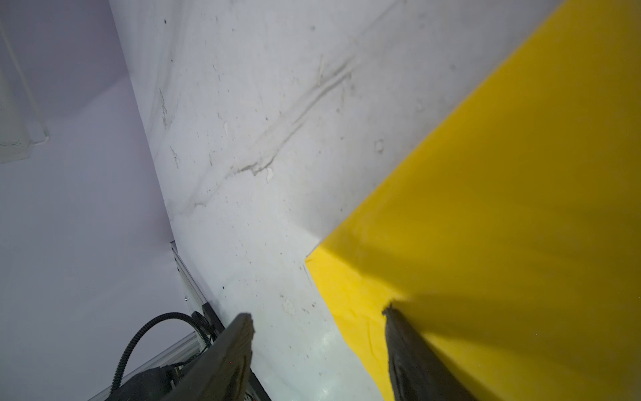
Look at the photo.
Please compare point column 103, row 156 and point column 228, row 265 and say which is nearer to the camera.
Answer: point column 228, row 265
Point column 446, row 109 — depth (cm)?
Answer: about 6.2 cm
Which one is more in the foreground, point column 139, row 95 or point column 419, row 291?
Answer: point column 419, row 291
Work out how far point column 63, row 77 is from the camera's viewpoint. I need it in cm.
Answer: about 35.3 cm
